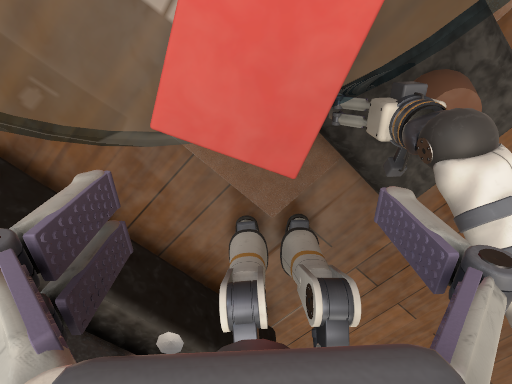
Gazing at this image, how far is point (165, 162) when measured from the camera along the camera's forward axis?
0.809 meters

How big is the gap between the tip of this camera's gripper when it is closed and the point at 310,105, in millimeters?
170

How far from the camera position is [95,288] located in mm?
108

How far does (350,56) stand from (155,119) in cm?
18.9

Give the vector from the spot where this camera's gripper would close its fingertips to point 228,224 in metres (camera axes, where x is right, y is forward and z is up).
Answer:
(-0.088, 0.782, -0.099)

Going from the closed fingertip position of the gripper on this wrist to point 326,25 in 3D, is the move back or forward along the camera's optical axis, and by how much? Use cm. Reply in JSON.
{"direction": "forward", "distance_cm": 10.3}

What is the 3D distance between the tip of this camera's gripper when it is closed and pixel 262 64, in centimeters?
16.8

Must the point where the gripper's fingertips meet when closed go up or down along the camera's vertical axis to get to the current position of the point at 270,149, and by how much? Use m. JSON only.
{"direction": "up", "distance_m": 0.051}

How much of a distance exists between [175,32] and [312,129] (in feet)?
0.493

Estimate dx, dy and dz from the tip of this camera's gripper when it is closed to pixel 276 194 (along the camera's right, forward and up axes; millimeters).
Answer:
(66, 727, 0)

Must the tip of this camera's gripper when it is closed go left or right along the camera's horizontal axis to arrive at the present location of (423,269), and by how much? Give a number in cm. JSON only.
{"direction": "right", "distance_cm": 6.2}

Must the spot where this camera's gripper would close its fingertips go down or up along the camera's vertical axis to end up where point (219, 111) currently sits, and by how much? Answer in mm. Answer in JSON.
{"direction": "up", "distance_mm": 85}

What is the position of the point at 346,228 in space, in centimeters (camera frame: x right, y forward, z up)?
(30.6, 93.6, -12.3)

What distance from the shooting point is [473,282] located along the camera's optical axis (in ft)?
0.251

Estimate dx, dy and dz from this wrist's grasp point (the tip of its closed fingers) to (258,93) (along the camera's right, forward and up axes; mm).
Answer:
(5, 127, 100)

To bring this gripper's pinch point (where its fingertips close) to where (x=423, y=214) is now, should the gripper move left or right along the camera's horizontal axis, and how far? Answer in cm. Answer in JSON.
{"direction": "right", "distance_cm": 6.6}

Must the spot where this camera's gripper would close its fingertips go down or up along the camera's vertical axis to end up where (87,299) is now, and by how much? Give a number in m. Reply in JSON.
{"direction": "down", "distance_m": 0.032}

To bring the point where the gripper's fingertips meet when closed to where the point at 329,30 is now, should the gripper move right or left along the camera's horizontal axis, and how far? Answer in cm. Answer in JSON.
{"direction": "right", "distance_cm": 6.5}

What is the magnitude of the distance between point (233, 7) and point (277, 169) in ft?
0.493

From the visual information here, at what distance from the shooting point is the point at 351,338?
1.203 meters
